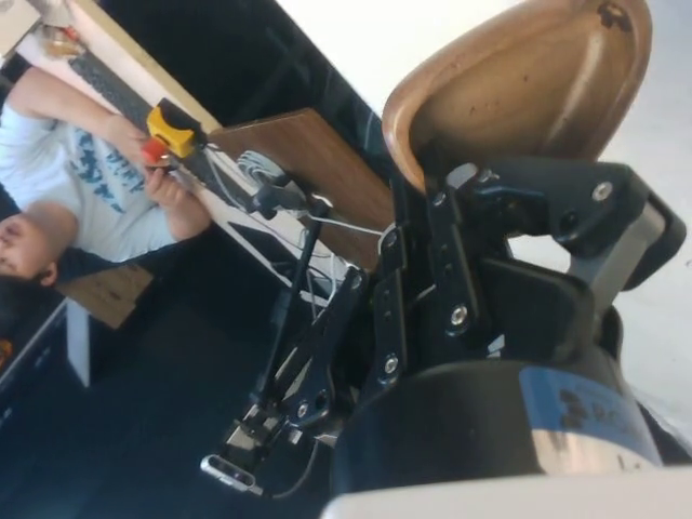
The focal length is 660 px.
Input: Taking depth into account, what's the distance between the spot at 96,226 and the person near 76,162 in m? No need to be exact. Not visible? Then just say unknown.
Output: 0.2
